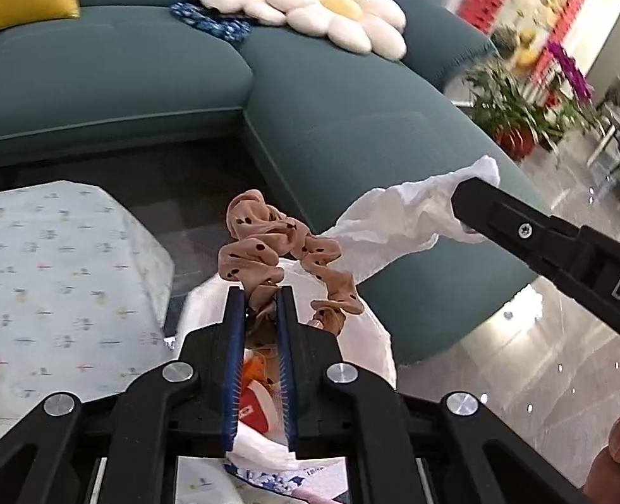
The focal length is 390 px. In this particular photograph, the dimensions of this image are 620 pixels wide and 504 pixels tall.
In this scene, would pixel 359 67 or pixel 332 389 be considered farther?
pixel 359 67

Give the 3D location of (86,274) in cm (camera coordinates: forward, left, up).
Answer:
(40.7, 26.2, -3.4)

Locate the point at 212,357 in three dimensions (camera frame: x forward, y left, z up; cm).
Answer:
(9.2, 2.3, -2.7)

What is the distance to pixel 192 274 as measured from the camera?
97.2 centimetres

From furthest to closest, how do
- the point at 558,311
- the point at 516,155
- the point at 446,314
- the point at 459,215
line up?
the point at 516,155 > the point at 558,311 > the point at 446,314 > the point at 459,215

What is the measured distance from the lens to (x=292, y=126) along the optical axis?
2.789 ft

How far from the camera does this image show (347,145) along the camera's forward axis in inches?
32.15

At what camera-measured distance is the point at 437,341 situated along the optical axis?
2.194 feet

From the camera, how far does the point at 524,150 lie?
1.736m

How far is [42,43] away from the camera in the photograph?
692mm

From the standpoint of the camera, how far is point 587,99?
167.7 centimetres

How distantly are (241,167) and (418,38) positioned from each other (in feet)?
2.769

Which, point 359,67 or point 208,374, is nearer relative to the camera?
point 208,374

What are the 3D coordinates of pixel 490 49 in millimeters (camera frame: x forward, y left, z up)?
(1292, -759, 774)

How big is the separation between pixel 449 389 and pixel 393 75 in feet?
3.184

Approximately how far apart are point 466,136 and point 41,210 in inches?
41.92

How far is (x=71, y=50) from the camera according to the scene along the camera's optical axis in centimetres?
71.2

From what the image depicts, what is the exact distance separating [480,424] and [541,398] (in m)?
1.425

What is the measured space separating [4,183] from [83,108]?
37.1 cm

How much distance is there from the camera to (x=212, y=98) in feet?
2.905

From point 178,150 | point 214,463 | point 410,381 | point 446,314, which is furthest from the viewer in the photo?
point 178,150

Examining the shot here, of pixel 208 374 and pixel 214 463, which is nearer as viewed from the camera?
pixel 208 374

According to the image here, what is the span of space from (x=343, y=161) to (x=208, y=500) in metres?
0.657
